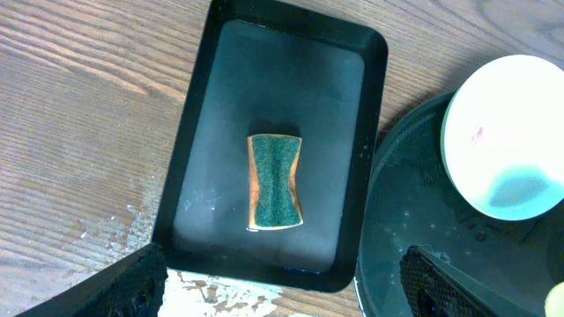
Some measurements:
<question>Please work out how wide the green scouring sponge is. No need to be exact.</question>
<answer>Looks like 5 centimeters.</answer>
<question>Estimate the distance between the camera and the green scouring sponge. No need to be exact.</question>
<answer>It's about 28 centimeters away.</answer>
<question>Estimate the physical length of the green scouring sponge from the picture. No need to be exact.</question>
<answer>It's 9 centimeters long.</answer>
